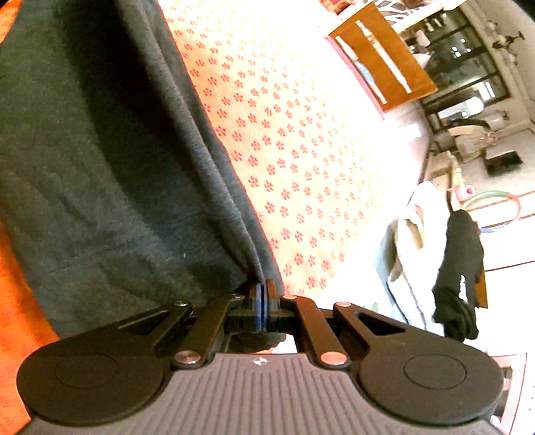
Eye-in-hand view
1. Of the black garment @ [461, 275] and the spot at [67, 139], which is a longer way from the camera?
I think the black garment @ [461, 275].
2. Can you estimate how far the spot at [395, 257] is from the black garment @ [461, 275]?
It comes to 12.4cm.
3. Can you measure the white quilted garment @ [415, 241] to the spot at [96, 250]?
Somewhere around 38.8cm.
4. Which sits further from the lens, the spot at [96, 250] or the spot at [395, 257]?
The spot at [395, 257] is further away.
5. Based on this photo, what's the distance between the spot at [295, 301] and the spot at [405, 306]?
They're about 32.8cm apart.
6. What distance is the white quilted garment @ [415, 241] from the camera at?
Roughly 32.7cm from the viewpoint.
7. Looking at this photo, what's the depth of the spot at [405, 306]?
That's 33.1cm.
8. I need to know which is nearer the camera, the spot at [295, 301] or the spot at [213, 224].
The spot at [295, 301] is in front.
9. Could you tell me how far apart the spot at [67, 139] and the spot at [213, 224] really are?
My estimate is 12.2cm.
